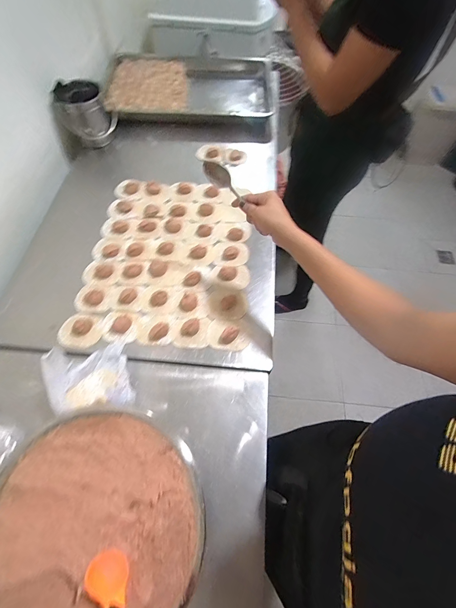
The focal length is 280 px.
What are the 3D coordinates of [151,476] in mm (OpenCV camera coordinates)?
(-101, 230, 380)

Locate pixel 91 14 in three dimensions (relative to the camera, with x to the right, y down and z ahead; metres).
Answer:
(-0.452, -0.961, 0.946)

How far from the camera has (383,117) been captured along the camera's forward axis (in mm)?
908

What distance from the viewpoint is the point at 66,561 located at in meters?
0.321

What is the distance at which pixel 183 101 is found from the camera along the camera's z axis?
97.1 centimetres

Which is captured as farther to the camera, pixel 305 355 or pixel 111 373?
pixel 305 355

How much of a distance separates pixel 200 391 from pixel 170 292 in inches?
8.98

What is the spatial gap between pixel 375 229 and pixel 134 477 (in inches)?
77.66

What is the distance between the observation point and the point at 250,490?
1.563 ft

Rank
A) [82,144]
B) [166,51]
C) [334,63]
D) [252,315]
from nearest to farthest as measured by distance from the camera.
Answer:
[252,315] < [334,63] < [82,144] < [166,51]

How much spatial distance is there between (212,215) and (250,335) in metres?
0.369

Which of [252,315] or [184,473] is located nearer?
[184,473]

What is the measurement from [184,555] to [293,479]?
165mm

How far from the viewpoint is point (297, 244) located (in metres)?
0.450

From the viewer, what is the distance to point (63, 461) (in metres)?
0.389

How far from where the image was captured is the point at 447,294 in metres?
1.549

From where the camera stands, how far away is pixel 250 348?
1.928ft

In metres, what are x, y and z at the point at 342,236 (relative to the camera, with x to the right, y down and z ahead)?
(0.730, -0.430, 1.813)

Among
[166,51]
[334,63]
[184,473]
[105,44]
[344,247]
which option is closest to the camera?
[184,473]

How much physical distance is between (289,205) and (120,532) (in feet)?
4.742

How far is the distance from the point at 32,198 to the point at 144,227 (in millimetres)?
339

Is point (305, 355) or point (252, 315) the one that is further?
point (305, 355)

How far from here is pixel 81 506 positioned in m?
0.356
